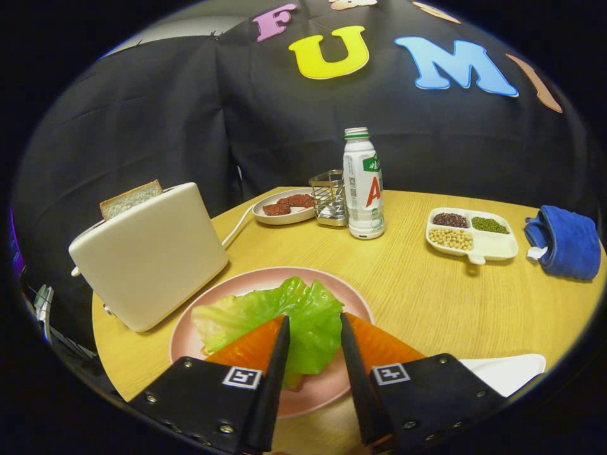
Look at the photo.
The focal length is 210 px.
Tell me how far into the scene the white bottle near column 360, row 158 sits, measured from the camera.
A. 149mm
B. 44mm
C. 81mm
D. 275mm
D
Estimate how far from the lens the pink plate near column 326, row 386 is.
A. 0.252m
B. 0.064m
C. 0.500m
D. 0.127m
D
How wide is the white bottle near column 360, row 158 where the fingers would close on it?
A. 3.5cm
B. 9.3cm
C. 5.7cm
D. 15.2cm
C
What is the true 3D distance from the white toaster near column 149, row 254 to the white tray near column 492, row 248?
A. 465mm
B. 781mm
A
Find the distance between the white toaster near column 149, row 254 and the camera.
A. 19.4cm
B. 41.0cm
A
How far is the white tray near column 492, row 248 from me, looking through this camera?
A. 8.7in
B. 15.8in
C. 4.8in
A
